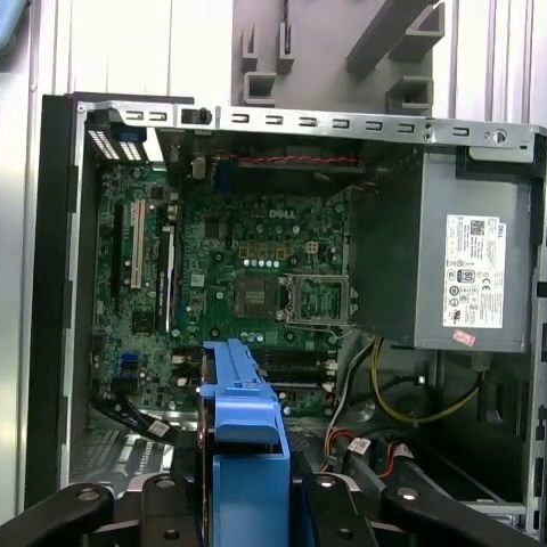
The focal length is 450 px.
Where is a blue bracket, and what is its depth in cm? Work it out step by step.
Position in the image: (252, 475)
Opposite edges: (215, 446), (286, 440)
Size in pixels = sqrt((286 - 215)^2 + (446 - 440)^2) = 71 px
Real size ≈ 2.1 cm
Distance = focal length * real size / size in pixels = 450 * 2.1 / 71 = 13.3 cm
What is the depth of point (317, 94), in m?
0.464
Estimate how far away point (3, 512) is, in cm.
46.3
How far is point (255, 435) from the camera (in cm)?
12.9
